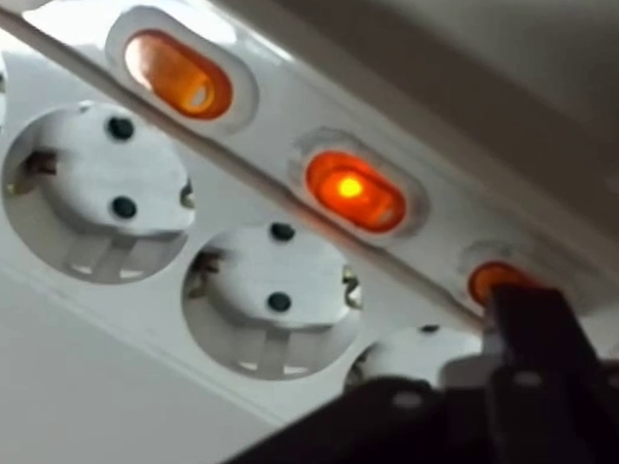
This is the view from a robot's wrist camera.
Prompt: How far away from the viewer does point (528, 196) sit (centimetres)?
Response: Close to 18.6 centimetres.

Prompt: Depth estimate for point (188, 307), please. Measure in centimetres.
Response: The depth is 19.1 centimetres.

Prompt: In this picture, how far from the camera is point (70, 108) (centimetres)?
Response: About 17.4 centimetres from the camera.

